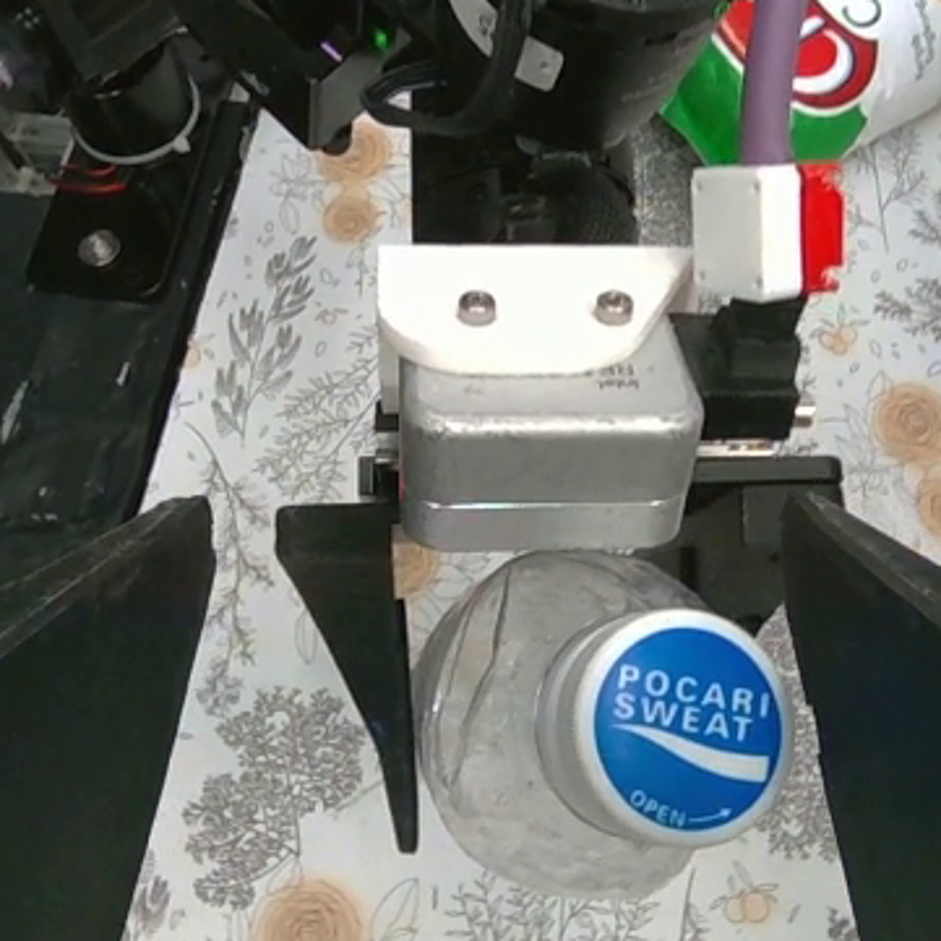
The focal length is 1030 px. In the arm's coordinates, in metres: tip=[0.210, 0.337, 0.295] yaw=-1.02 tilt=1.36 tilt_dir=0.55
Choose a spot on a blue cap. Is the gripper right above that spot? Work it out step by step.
Blue cap: pixel (663, 723)
Spot straight below the gripper: (494, 521)
Error right in the image: about 0.022 m
Error up in the image: about -0.030 m
Image right, in the arm's axes = (cos(yaw), sin(yaw)) = (cos(-1.02), sin(-1.02)) = (0.523, -0.852)
Image up, in the arm's axes = (-sin(yaw), cos(yaw)) = (0.852, 0.523)
Move = error right * image right + error up * image up = 0.022 * (0.523, -0.852) + (-0.030) * (0.852, 0.523) = (-0.014, -0.034) m
New position = tip + move = (0.210, 0.337) + (-0.014, -0.034) = (0.196, 0.303) m
Length of the move = sqrt((-0.014)^2 + (-0.034)^2) = 0.037 m
Lined up (within 0.02 m)? 0.037 >= 0.02, so no
